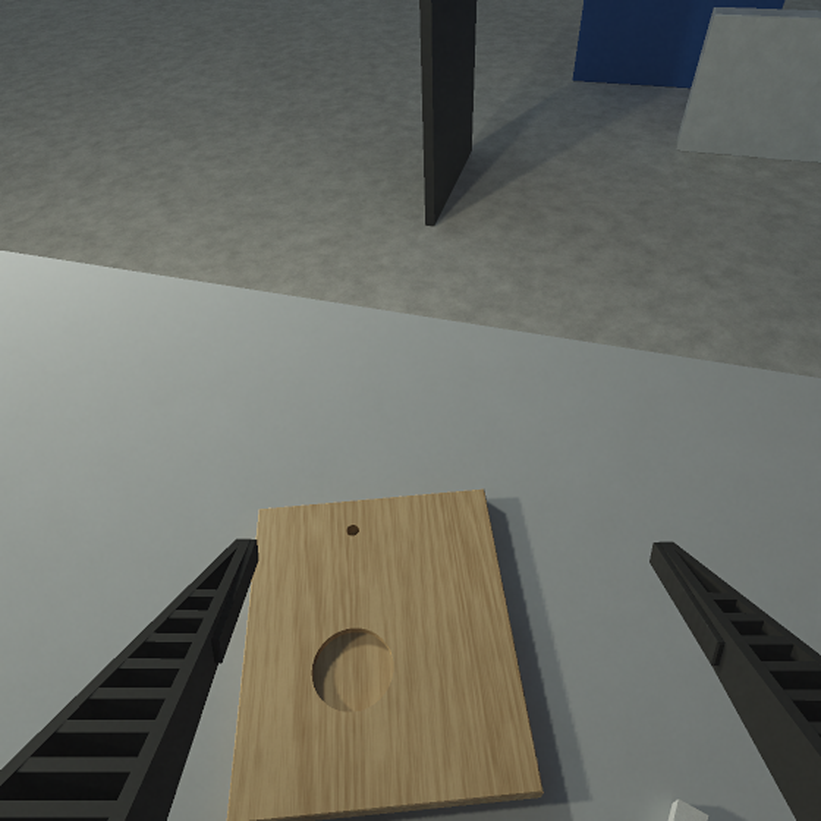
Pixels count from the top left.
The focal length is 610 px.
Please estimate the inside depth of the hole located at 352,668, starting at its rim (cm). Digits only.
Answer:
0.4
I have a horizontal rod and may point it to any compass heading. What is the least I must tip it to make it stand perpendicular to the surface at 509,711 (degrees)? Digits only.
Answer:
90
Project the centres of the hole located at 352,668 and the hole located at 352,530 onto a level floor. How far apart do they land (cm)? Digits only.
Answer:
6.4
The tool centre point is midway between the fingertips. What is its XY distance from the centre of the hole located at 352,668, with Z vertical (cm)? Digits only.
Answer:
4.0
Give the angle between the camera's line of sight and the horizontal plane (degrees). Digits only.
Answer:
48
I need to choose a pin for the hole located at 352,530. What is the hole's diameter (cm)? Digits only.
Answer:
0.6
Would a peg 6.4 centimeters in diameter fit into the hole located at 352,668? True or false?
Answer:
false
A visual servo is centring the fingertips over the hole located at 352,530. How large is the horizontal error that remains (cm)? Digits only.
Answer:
8.2
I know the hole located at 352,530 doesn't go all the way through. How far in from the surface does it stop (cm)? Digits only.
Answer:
0.6
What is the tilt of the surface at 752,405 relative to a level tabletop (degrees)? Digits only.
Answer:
0
